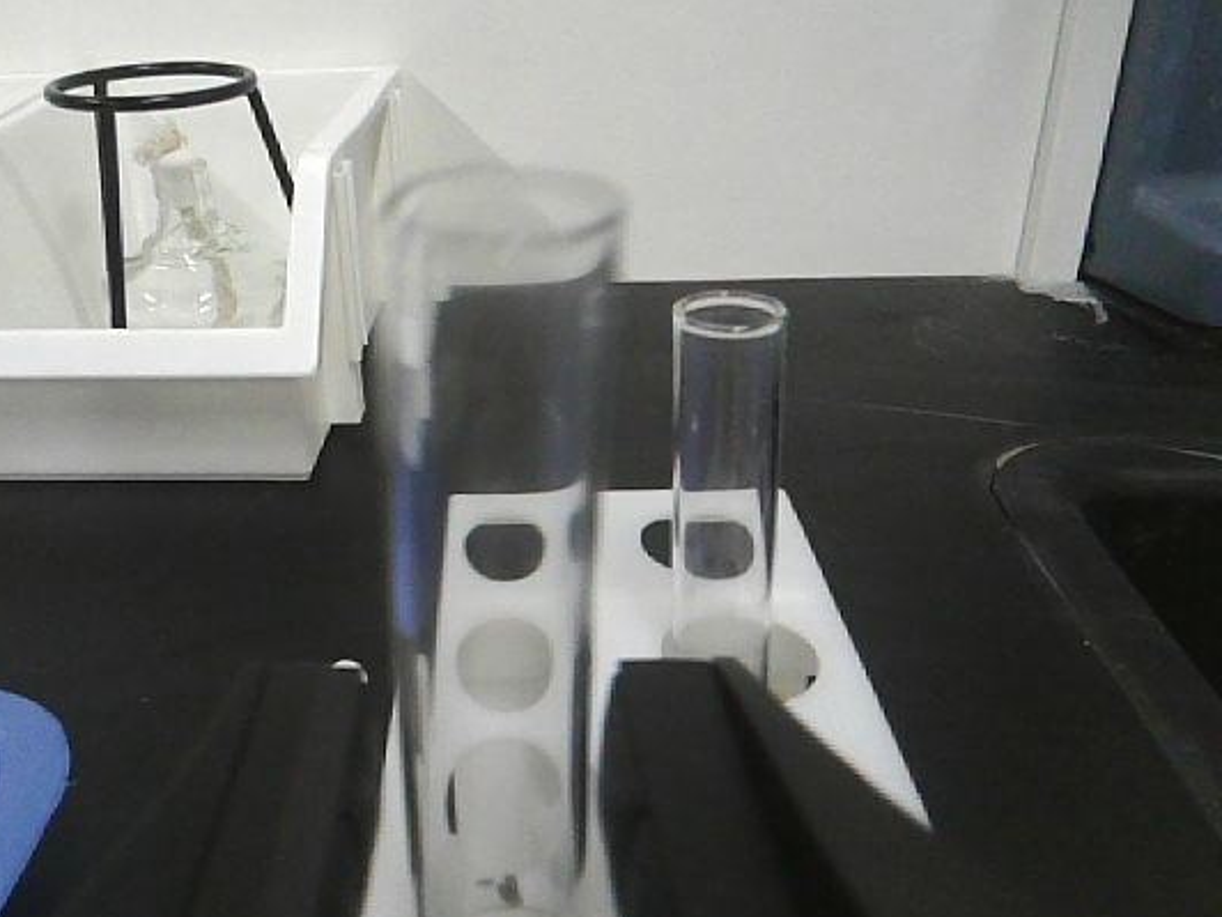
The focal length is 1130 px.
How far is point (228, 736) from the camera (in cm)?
9.7
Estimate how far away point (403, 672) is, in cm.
12.2
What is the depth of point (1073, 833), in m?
0.264
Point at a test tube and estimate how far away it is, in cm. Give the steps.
Location: (724, 329)
Edges: (674, 483), (777, 485)
Size in pixels = √((777 − 674)² + (485 − 483)²) = 103 px
Real size ≈ 1.5 cm
Depth = focal length × real size / size in pixels = 1130 × 1.5 / 103 = 16.5 cm
